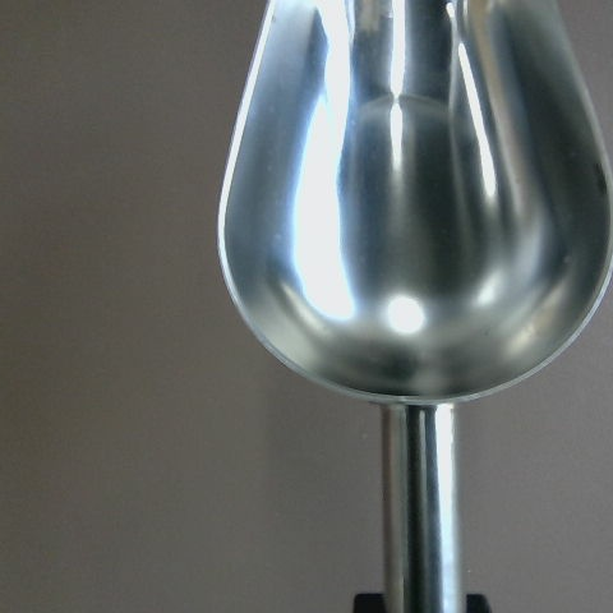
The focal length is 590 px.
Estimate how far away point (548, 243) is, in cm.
15.2
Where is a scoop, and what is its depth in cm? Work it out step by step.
Location: (416, 235)
Edge pixels: (238, 306), (595, 306)
Span in the image = 595 - 238 = 357 px
Physical span ≈ 8.9 cm
Depth = focal length × physical span / span in the image = 590 × 8.9 / 357 = 14.7 cm
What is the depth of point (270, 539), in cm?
27.8
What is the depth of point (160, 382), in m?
0.278
